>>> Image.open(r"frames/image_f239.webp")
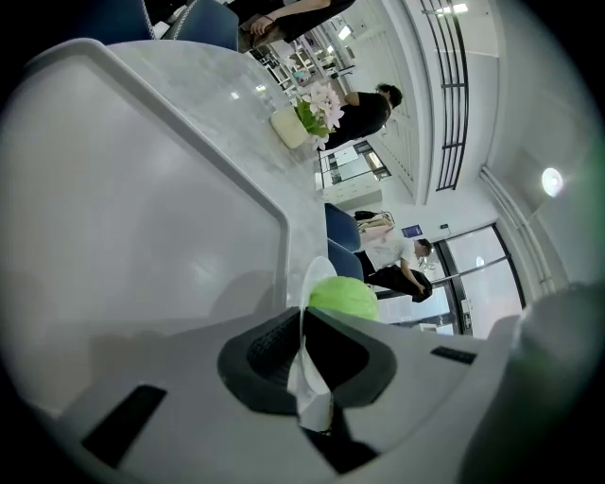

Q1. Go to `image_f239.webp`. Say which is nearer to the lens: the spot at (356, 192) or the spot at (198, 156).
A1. I'd say the spot at (198, 156).

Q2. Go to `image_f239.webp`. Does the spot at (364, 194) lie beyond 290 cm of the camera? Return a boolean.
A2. true

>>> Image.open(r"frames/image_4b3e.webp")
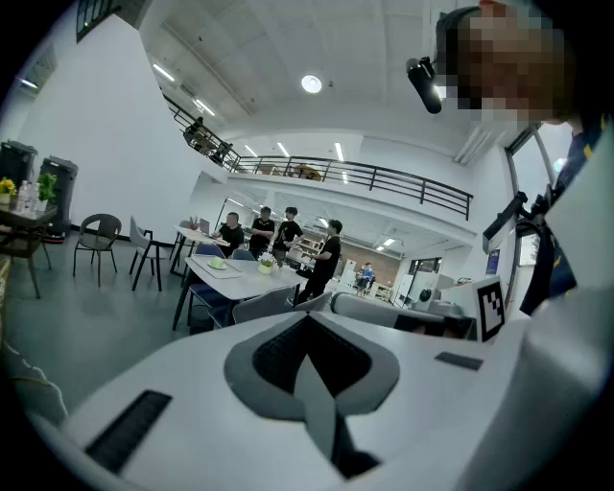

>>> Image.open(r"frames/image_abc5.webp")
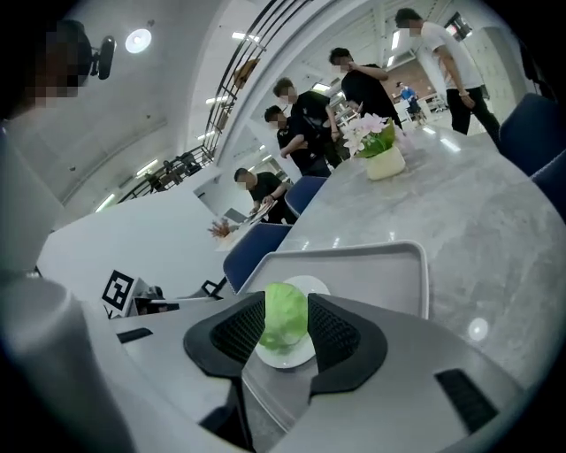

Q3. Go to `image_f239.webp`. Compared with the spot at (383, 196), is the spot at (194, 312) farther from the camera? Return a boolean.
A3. false

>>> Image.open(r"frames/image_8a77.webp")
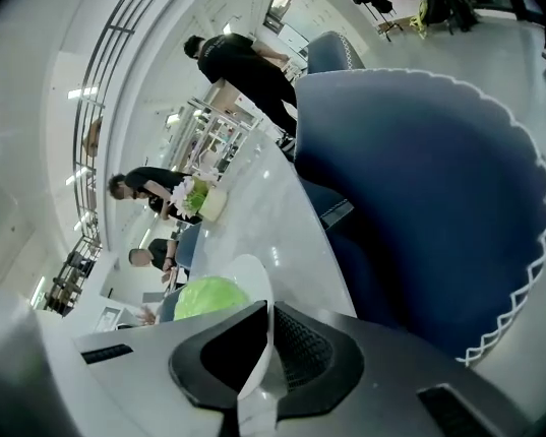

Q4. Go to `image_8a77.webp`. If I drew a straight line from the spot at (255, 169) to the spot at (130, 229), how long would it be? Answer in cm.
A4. Estimated: 662 cm.

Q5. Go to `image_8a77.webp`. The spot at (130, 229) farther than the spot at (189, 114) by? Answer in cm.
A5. by 241 cm

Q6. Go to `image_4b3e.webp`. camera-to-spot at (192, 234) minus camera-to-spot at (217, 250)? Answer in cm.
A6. About 36 cm further away.

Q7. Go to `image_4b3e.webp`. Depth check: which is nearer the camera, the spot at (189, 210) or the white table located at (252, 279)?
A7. The white table located at (252, 279).

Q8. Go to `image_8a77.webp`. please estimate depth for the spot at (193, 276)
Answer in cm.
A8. 57 cm or so.

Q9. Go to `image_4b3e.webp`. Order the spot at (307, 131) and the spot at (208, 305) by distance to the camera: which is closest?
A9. The spot at (208, 305), by the look of it.

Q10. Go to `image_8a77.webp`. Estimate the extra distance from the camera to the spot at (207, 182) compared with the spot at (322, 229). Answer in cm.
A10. The spot at (207, 182) sits 39 cm further back.

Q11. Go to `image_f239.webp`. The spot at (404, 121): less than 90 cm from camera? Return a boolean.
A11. false

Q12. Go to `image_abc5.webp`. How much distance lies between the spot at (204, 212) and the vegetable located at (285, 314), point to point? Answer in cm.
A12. That's roughly 311 cm.

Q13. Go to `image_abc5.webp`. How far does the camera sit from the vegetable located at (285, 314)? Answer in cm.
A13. The camera is 17 cm from the vegetable located at (285, 314).

